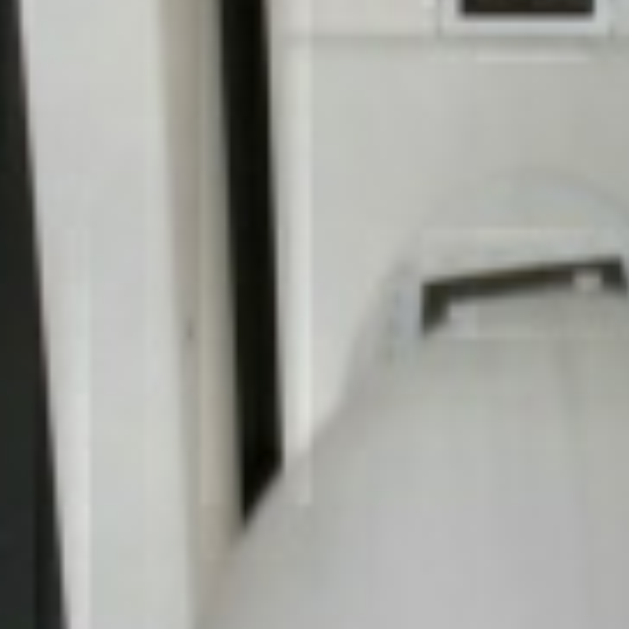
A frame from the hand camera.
Q: how far away is the spot at pixel 245,224 from the camera in this shot
Report lengths in m.
A: 0.194
Q: Quick check: how far is the spot at pixel 383,10 from the spot at pixel 245,224, in m?
A: 0.035
Q: distance from camera to the spot at pixel 514,24, in m?
A: 0.170
Q: ok so the spot at pixel 383,10 and the spot at pixel 31,473, which one is further away from the camera in this shot
A: spot at pixel 31,473
Q: depth of the spot at pixel 625,210
Report lengths in m.
A: 0.170
